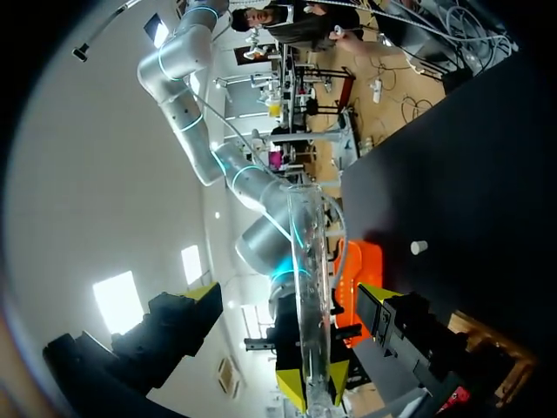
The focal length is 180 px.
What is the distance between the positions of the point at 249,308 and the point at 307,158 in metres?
4.747

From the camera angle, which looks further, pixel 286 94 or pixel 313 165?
pixel 313 165

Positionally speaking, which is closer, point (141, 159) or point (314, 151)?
point (141, 159)

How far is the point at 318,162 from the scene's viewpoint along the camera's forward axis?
3954 millimetres

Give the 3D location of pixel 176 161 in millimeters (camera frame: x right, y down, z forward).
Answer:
(-1882, -957, 2612)

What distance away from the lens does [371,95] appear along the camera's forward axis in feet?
4.607

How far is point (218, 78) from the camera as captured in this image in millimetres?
3201

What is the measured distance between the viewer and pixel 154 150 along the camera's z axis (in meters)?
1.974

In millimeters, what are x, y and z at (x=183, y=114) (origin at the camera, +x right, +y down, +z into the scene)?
(-271, -269, 369)

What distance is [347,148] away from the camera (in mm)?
2032

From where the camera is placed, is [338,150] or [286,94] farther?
[338,150]

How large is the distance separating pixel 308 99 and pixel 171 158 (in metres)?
3.074

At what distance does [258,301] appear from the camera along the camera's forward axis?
17.199 ft

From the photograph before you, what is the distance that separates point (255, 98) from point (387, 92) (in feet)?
17.401

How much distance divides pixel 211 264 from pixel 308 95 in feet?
14.047

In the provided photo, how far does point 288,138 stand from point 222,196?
3.249 m

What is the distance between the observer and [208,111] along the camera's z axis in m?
3.814

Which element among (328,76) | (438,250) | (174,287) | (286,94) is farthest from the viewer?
(174,287)

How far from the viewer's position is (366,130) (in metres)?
1.685

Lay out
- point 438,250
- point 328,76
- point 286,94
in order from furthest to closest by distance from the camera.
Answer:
point 286,94, point 328,76, point 438,250

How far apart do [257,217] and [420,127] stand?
5.115m

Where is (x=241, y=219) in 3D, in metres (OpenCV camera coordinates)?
(-1.324, 0.026, 5.206)

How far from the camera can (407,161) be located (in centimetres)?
27.5
